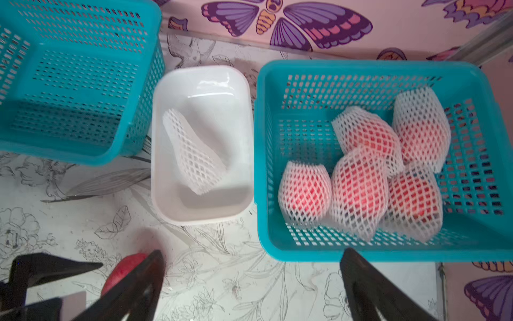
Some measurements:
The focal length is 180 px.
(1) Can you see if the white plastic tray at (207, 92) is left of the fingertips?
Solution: Yep
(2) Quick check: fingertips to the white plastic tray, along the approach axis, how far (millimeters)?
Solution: 315 millimeters
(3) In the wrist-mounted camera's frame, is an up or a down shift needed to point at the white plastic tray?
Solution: Up
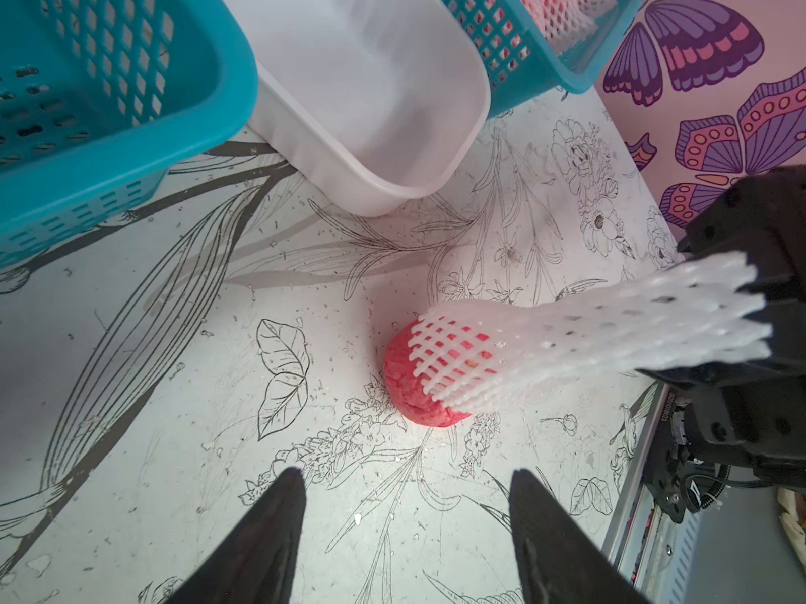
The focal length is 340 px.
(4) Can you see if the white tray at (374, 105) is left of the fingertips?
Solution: Yep
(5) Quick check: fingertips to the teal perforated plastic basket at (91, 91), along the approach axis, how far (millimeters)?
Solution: 145 millimeters
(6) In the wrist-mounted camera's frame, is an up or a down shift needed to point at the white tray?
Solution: Up
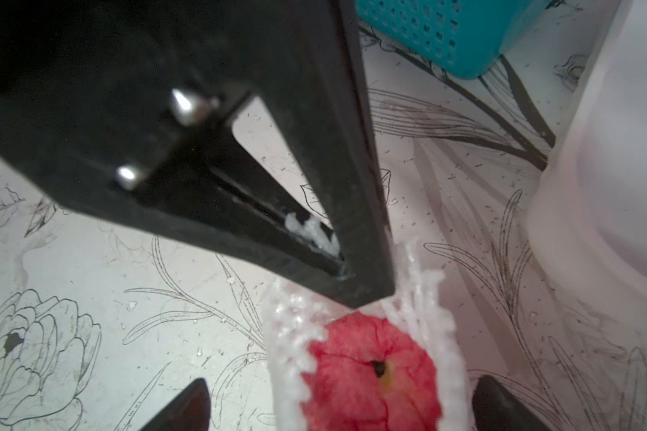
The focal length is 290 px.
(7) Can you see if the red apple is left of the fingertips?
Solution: Nope
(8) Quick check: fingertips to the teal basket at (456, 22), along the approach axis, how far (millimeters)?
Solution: 152 millimeters
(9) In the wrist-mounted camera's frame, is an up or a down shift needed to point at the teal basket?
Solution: Up
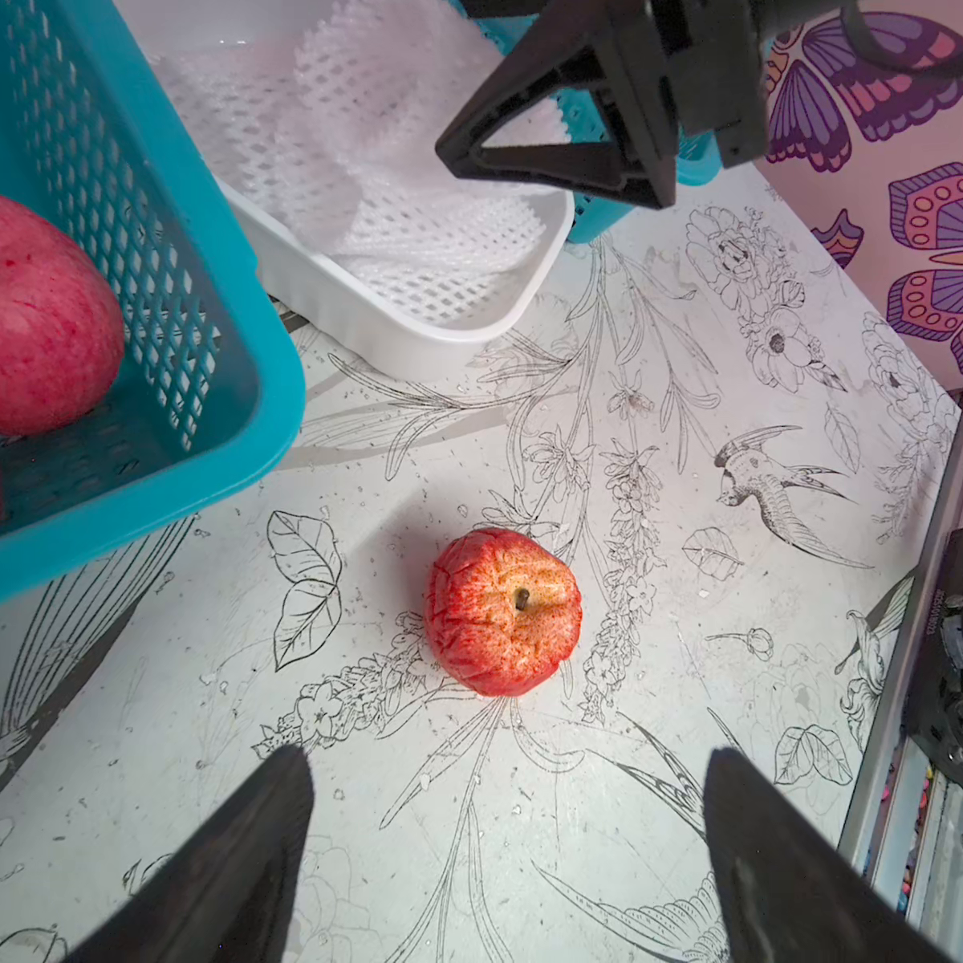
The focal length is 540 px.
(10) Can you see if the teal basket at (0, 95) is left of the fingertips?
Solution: Yep
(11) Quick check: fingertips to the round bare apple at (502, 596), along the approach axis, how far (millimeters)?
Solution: 111 millimeters
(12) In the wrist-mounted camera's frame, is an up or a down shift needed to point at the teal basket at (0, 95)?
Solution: Up
